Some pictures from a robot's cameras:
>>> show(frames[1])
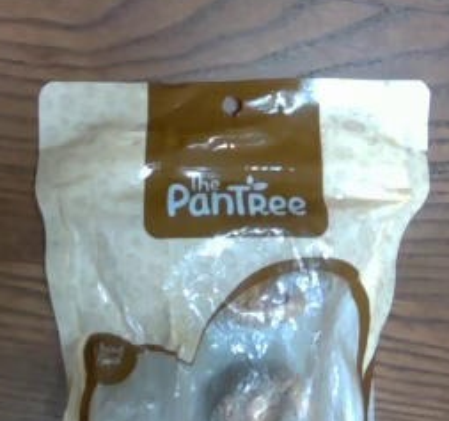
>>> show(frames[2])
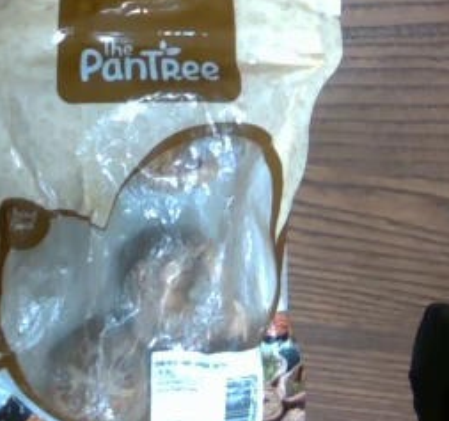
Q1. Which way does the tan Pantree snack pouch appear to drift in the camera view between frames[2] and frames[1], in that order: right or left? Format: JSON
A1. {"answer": "right"}

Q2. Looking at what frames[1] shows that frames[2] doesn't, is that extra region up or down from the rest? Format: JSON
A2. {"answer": "up"}

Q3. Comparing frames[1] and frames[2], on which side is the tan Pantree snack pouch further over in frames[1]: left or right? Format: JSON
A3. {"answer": "right"}

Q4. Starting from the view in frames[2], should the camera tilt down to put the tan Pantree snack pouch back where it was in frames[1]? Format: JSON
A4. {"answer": "no"}

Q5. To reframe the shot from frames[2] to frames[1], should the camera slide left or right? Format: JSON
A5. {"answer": "left"}

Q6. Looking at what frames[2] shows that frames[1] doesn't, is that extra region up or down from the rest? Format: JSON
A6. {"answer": "down"}

